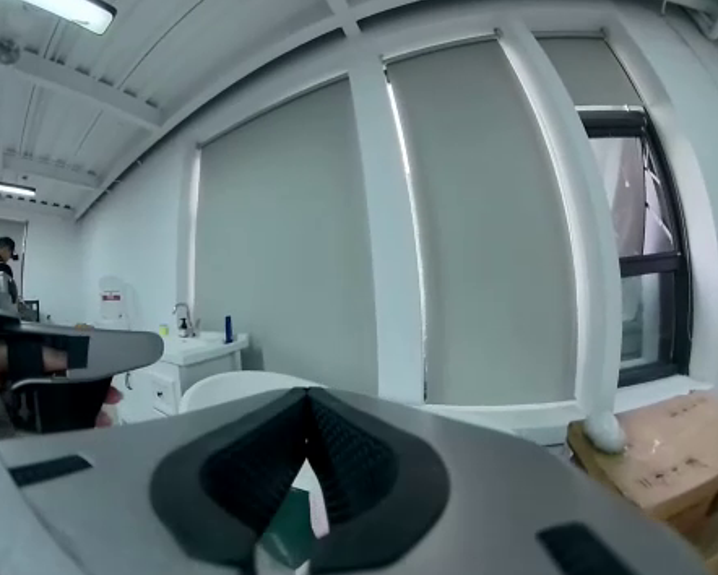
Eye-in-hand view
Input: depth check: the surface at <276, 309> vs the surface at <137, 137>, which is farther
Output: The surface at <137, 137>
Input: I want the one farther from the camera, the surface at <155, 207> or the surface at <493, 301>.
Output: The surface at <155, 207>
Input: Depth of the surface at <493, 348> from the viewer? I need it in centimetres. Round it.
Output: Approximately 116 cm
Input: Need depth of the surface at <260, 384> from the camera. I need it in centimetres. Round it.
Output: Approximately 119 cm
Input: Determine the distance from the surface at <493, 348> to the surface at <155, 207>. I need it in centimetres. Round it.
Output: Approximately 289 cm
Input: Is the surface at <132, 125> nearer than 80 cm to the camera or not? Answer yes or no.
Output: No
